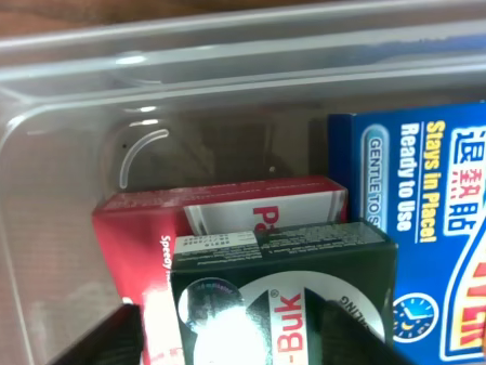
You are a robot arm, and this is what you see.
> sideways move needed to align with the red-white box at <141, 220> in centimeters?
About 2.6cm to the left, I think.
> Horizontal alignment with the dark green box at <257, 279> requires moving which way, left or right?
My answer: right.
> how to center the jaws on the blue box at <449, 169>? left or right, up or down, how much
(in centimeters)
Shift it 7.7cm to the right and 2.9cm up.
